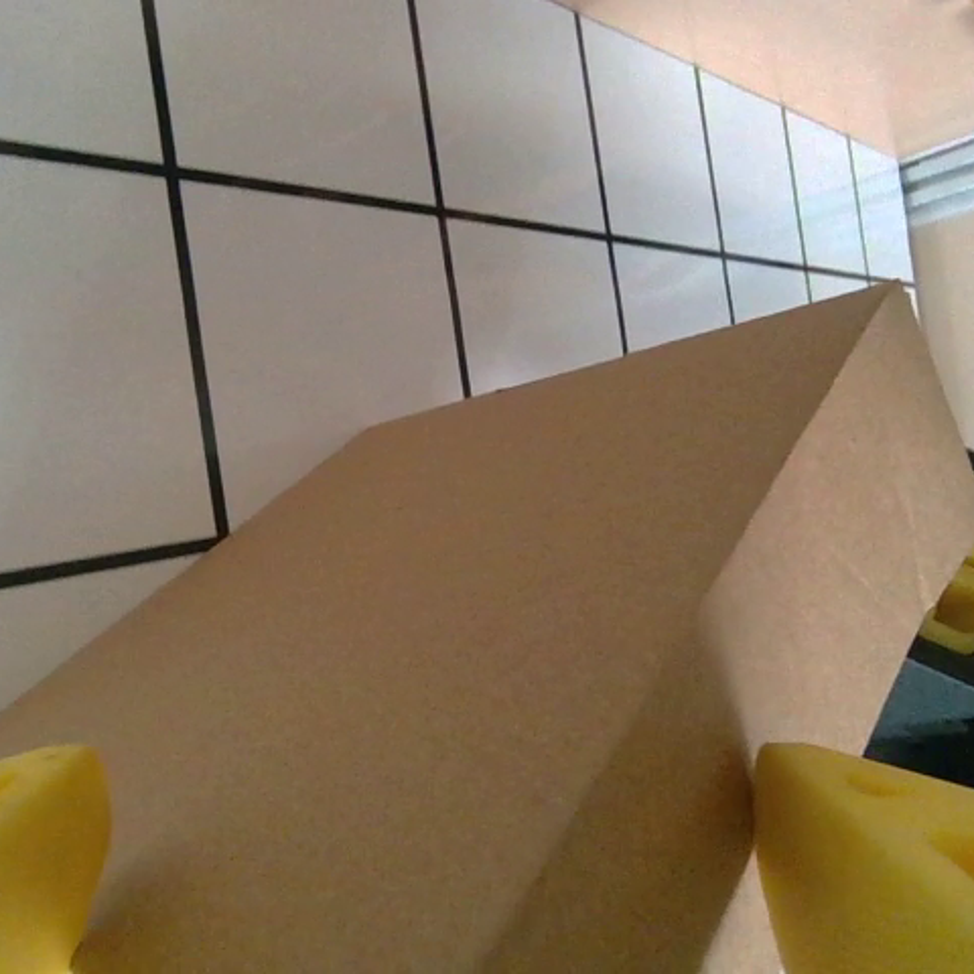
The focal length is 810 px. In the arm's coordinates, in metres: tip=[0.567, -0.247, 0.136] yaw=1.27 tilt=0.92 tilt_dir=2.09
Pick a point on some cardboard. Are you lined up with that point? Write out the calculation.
Cardboard: at (441, 721)
Where the gripper would land if lowered straight down: (420, 783)
Error right in the picture ≈ 0.002 m
Error up in the picture ≈ 0.007 m
Picture right, in the arm's axes = (cos(yaw), sin(yaw)) = (cos(1.27), sin(1.27)) = (0.296, 0.955)
Picture up, in the arm's axes = (-sin(yaw), cos(yaw)) = (-0.955, 0.296)
Move = error right × picture right + error up × picture up = 0.002 × (0.296, 0.955) + 0.007 × (-0.955, 0.296) = (-0.006, 0.004) m
Goal = tip + move = (0.567, -0.247) + (-0.006, 0.004) = (0.561, -0.243) m
Distance to move = √((-0.006)² + 0.004²) = 0.007 m
Lined up (within 0.02 m)? 0.007 < 0.02, so yes
